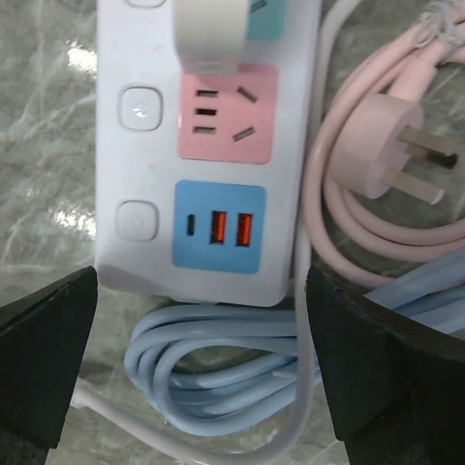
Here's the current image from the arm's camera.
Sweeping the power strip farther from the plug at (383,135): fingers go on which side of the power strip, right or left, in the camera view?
Right.
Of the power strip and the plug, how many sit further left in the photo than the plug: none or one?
One.
